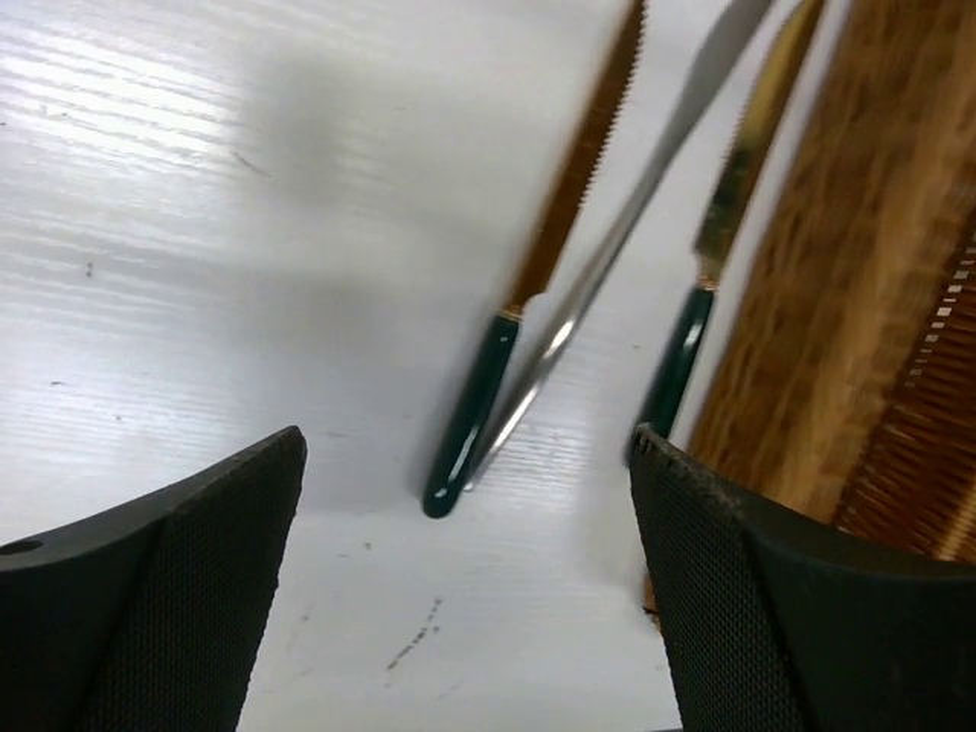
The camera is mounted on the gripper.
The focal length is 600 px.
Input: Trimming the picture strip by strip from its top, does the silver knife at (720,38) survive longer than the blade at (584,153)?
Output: No.
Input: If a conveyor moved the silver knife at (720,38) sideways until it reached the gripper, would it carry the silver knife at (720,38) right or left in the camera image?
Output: Left.
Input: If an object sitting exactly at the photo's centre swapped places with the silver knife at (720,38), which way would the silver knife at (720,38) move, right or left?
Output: Left.
